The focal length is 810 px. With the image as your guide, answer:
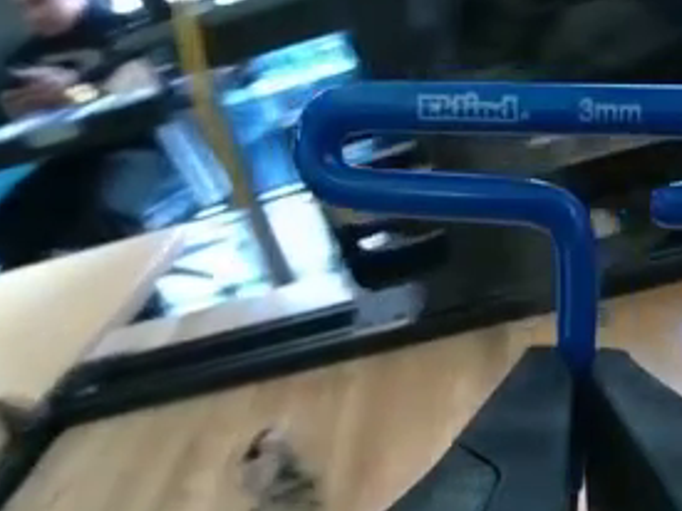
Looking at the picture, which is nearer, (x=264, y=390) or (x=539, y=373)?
(x=539, y=373)

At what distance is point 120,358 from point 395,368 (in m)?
0.299

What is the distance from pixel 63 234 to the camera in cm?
249.3

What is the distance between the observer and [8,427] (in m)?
0.764

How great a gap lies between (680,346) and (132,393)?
1.537ft

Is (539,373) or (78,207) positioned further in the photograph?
(78,207)

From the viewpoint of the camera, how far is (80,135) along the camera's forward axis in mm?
2002

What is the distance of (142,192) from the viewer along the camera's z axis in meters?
2.436

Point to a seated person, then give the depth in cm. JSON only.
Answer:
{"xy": [53, 28], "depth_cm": 258.2}

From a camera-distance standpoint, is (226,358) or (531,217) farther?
(226,358)

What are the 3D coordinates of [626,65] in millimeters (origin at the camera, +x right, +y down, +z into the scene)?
(80, -54, 216)

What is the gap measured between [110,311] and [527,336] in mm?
548

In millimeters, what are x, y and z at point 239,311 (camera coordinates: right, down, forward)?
(-96, 55, 823)

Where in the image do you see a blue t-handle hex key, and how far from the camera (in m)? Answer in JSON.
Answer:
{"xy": [608, 110], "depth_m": 0.093}

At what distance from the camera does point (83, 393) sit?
2.533 ft

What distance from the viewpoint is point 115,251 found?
1.228m

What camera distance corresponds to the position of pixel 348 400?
2.072 feet

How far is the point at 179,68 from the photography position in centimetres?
101.3

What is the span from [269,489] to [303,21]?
57.8 centimetres
